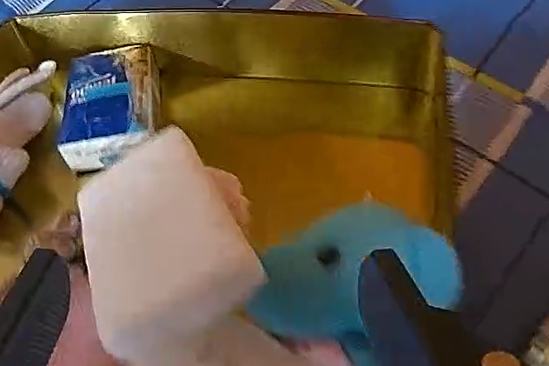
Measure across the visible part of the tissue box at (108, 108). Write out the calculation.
True span ≈ 5.5 cm
Opposite edges: (63, 112), (158, 104)
Span in the image = sqrt((158 - 63)^2 + (112 - 104)^2) = 95 px
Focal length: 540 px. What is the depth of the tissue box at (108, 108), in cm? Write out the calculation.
Distance = focal length * true span / span in the image = 540 * 5.5 / 95 = 31.3 cm
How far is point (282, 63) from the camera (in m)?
0.31
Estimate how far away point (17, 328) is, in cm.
8.5
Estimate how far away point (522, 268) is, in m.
0.21
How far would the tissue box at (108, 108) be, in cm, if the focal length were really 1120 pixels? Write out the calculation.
Distance = focal length * true span / span in the image = 1120 * 5.5 / 95 = 64.8 cm
